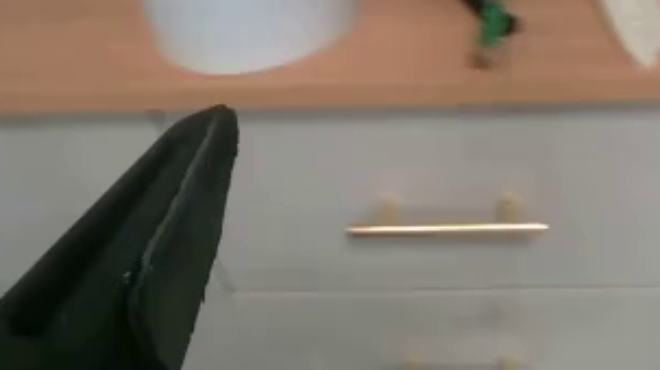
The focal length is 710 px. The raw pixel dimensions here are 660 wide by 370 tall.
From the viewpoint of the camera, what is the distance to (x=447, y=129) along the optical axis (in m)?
0.445

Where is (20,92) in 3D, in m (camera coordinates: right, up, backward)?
(-0.184, 0.058, -0.468)

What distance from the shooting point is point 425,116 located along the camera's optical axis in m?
0.440

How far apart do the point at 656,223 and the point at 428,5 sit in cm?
22.6

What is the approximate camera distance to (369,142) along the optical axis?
46.7 centimetres

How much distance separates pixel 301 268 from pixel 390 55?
0.212 meters

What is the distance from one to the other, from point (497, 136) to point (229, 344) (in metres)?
0.359

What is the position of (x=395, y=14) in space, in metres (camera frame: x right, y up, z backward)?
(0.045, 0.115, -0.473)

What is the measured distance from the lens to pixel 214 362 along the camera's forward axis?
2.353ft

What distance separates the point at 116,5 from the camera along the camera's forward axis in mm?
529

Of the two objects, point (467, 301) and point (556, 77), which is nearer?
point (556, 77)

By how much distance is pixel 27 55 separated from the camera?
49.7 cm

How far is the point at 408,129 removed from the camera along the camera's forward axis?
1.480 ft

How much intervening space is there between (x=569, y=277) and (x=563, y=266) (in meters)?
0.015

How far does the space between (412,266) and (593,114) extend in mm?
203

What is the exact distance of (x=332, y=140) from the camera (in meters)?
0.471

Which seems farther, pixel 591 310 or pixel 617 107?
pixel 591 310

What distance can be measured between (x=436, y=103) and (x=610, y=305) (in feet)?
0.868

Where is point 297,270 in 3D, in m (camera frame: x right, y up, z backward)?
(-0.023, -0.068, -0.586)

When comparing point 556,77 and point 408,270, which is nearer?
point 556,77

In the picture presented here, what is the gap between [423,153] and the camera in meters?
0.466
